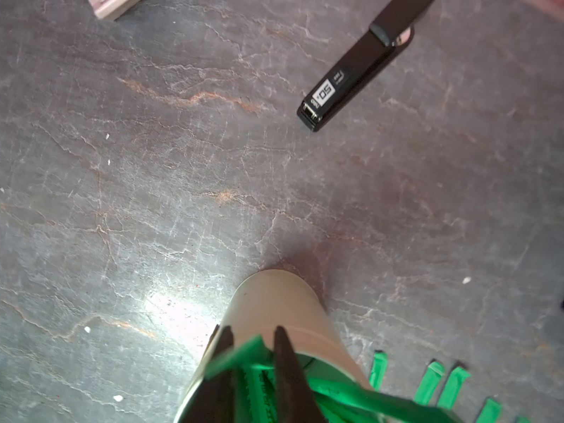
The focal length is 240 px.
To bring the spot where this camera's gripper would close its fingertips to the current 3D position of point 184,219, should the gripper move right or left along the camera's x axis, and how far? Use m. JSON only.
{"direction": "left", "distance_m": 0.103}

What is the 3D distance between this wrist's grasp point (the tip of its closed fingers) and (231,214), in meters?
0.182

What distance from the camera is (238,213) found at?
26.5cm

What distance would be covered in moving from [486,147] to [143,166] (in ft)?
1.253

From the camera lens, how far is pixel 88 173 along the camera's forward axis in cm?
25.6

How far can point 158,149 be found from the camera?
0.859ft

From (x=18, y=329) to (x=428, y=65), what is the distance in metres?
0.550

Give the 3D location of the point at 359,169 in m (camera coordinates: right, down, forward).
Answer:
(0.084, -0.044, 0.274)

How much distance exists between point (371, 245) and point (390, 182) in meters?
0.068

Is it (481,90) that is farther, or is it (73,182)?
(481,90)

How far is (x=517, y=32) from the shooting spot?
0.287 metres

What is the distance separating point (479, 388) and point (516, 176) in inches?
8.33

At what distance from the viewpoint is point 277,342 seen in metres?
0.086

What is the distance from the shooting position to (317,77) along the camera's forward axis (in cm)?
27.4

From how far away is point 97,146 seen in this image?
25.8 cm

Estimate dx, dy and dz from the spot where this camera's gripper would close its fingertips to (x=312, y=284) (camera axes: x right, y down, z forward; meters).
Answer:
(0.042, 0.026, 0.172)

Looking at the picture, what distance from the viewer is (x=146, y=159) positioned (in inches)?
10.26

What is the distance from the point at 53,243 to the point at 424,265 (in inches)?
16.62

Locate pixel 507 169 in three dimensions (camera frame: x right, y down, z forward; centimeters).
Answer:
(23.9, -4.2, 28.2)

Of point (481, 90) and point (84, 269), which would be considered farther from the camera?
point (481, 90)

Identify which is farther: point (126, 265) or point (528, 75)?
point (528, 75)

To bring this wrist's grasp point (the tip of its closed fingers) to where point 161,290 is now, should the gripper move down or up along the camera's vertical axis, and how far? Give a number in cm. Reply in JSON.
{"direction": "down", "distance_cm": 3.5}

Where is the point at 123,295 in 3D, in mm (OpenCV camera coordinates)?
(-183, 90, 255)

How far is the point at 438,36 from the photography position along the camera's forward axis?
28.3 cm

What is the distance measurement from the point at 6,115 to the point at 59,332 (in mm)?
254
